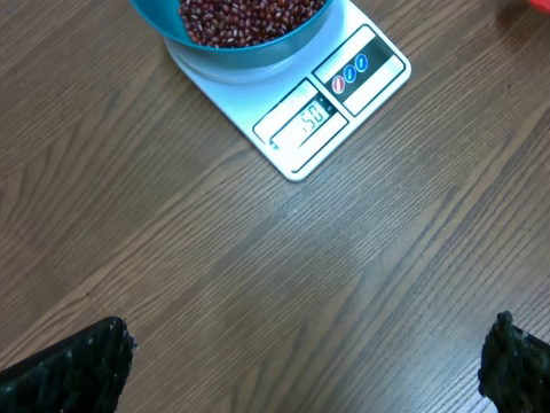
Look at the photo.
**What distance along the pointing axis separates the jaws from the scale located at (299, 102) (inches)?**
10.4

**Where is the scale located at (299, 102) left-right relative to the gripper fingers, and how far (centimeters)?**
1.1 left

